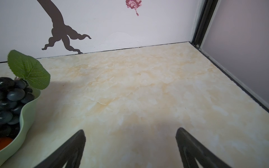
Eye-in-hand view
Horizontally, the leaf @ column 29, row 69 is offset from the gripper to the left.
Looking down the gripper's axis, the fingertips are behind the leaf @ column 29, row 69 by 10 cm.
